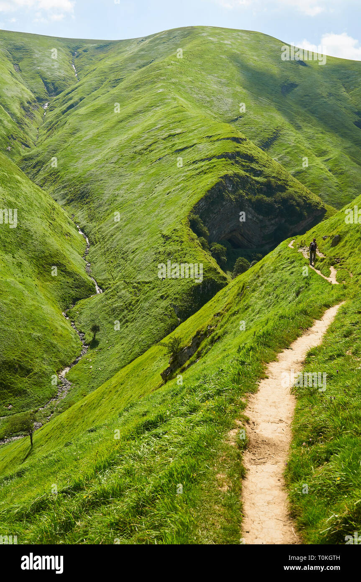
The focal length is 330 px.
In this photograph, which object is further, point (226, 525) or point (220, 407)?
point (220, 407)

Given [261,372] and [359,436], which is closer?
[359,436]

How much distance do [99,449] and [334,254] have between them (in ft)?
100

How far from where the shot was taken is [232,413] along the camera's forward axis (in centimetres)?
1256

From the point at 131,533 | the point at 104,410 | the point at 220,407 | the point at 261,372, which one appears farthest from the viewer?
the point at 104,410

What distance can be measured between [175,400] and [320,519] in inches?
398

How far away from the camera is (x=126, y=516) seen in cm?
868

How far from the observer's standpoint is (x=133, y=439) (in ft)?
44.3

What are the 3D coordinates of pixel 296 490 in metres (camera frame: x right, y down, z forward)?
(3.09, 5.31, 8.73)

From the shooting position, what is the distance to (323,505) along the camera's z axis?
7.88 m

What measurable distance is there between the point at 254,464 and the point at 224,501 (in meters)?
2.11

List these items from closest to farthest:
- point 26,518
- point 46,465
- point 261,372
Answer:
point 26,518 → point 261,372 → point 46,465

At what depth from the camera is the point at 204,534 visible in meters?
7.58

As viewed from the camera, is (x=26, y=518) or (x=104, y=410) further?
(x=104, y=410)

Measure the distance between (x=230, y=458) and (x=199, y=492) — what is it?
171 cm

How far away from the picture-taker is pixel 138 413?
68.8 ft

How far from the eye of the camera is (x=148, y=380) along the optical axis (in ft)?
228

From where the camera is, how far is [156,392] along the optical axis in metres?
29.5

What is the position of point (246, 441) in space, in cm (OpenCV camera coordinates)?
(224, 511, 1109)

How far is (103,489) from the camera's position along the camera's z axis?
10023 millimetres

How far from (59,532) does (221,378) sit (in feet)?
29.7

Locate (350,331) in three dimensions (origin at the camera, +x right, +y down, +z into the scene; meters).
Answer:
(8.61, 2.05, 16.58)
